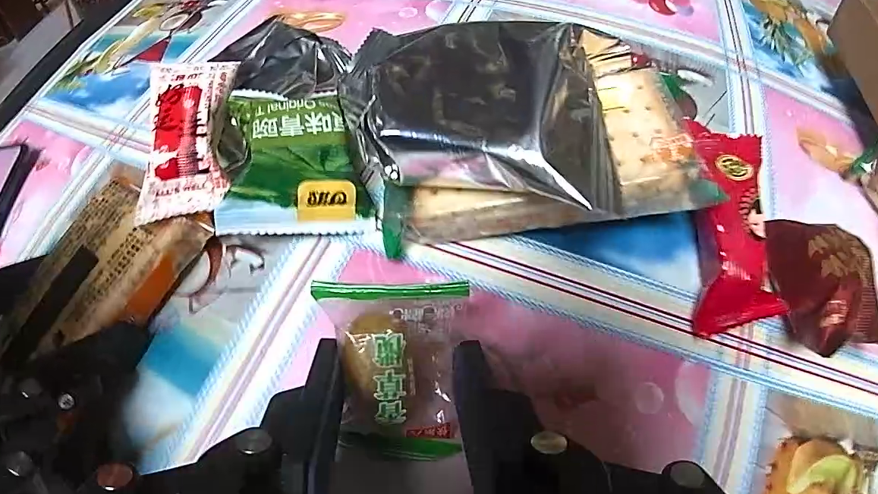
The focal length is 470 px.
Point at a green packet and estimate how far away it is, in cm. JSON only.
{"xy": [297, 183], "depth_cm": 14.9}
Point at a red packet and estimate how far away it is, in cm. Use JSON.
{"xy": [732, 299], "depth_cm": 11.2}
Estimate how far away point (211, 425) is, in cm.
12.9
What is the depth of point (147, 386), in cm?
13.8
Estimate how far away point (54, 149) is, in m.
0.226
